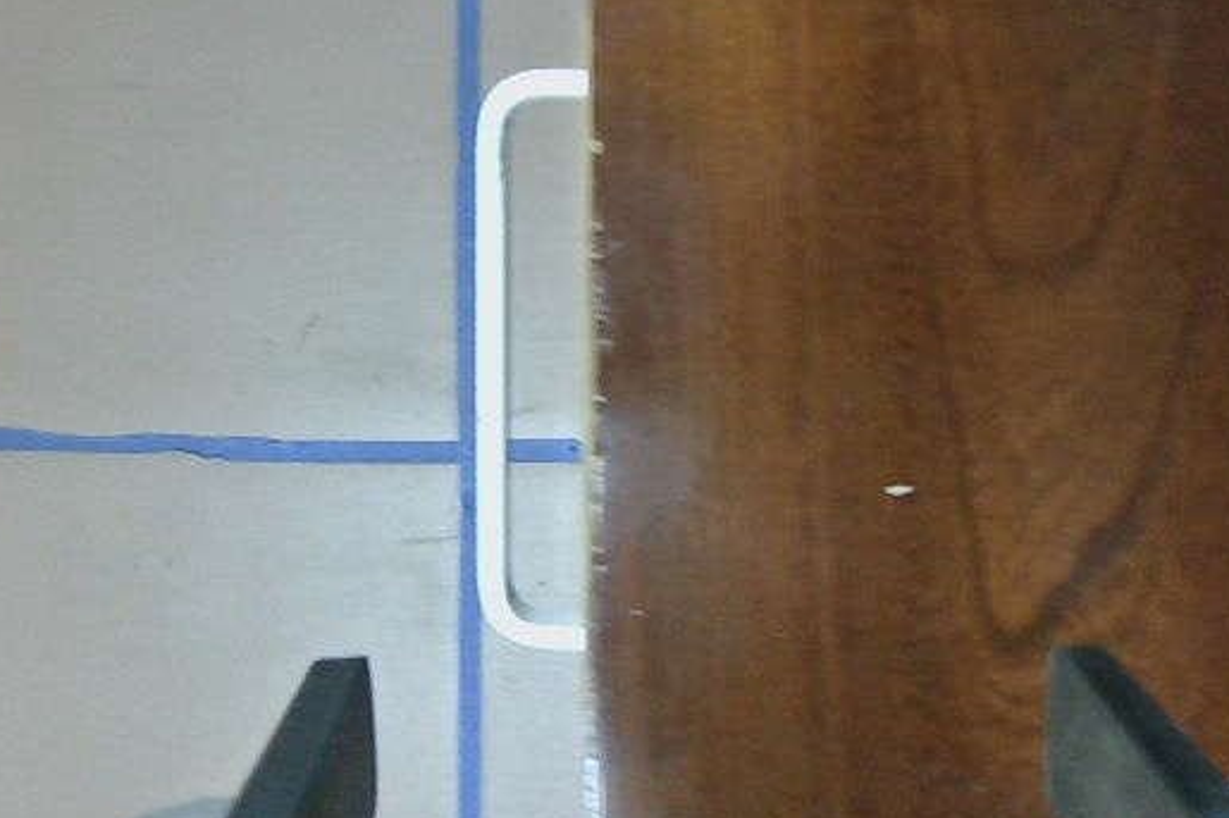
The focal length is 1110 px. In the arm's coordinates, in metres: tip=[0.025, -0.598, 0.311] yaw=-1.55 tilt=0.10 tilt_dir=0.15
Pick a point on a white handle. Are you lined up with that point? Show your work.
White handle: pixel (523, 87)
Going straight down, the gripper lands at: (679, 515)
Error right in the image ≈ -0.057 m
Error up in the image ≈ 0.138 m
Image right, in the arm's axes = (cos(yaw), sin(yaw)) = (cos(-1.55), sin(-1.55)) = (0.021, -1.000)
Image up, in the arm's axes = (-sin(yaw), cos(yaw)) = (1.000, 0.021)
Move = error right × image right + error up × image up = -0.057 × (0.021, -1.000) + 0.138 × (1.000, 0.021) = (0.137, 0.060) m
New position = tip + move = (0.025, -0.598) + (0.137, 0.060) = (0.162, -0.538) m
Length of the move = √(0.137² + 0.060²) = 0.150 m
Lined up (within 0.02 m)? 0.150 ≥ 0.02, so no
